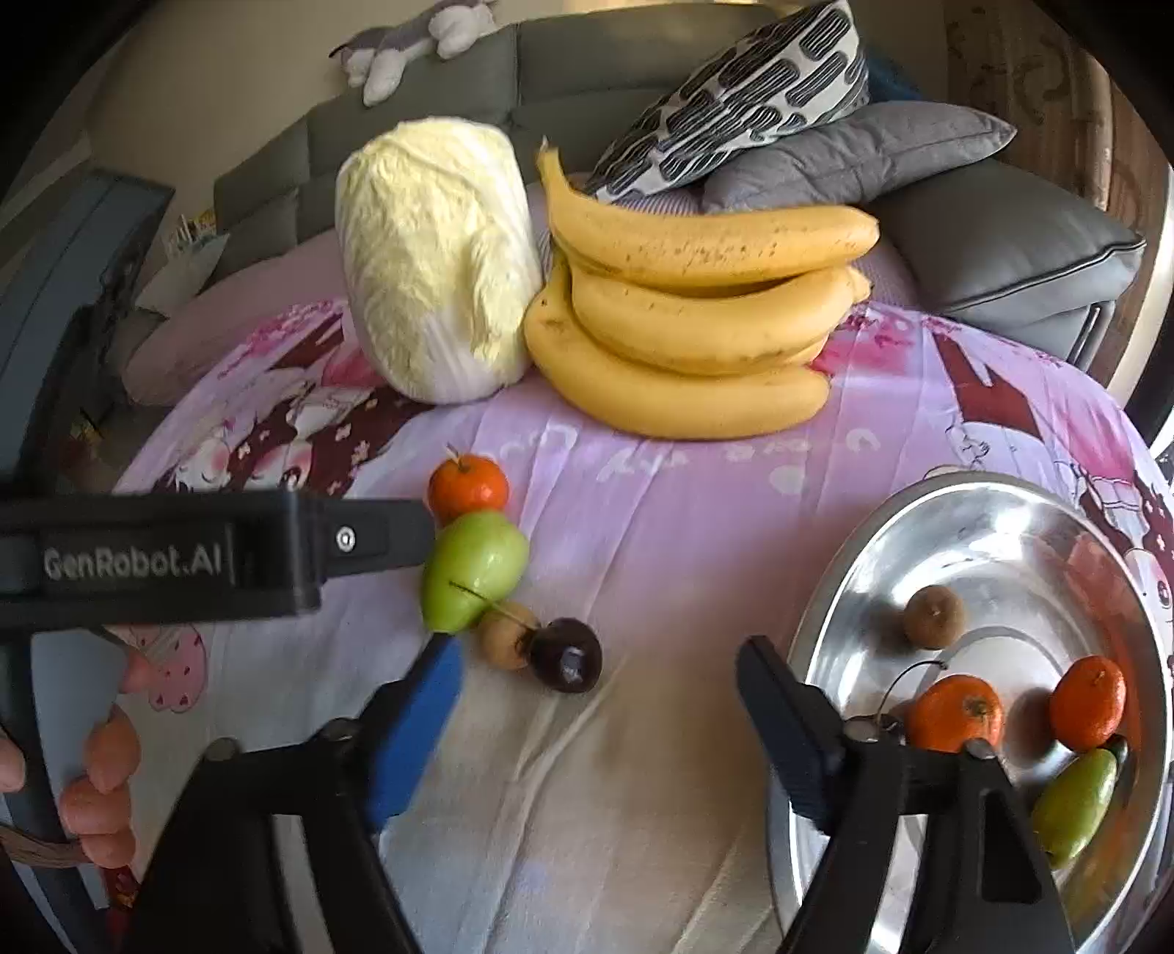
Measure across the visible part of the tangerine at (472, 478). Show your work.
Real span ≈ 3.6 cm
Opposite edges: (427, 491), (502, 471)
Apparent span = √((502 − 427)² + (491 − 471)²) = 78 px
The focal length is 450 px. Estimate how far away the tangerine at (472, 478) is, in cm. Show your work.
Depth = focal length × real span ÷ apparent span = 450 × 3.6 ÷ 78 = 20.8 cm
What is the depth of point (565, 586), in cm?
18.4
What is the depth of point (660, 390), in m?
0.216
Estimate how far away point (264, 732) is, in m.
0.152
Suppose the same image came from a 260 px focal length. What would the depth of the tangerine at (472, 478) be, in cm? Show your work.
Depth = focal length × real span ÷ apparent span = 260 × 3.6 ÷ 78 = 12.0 cm
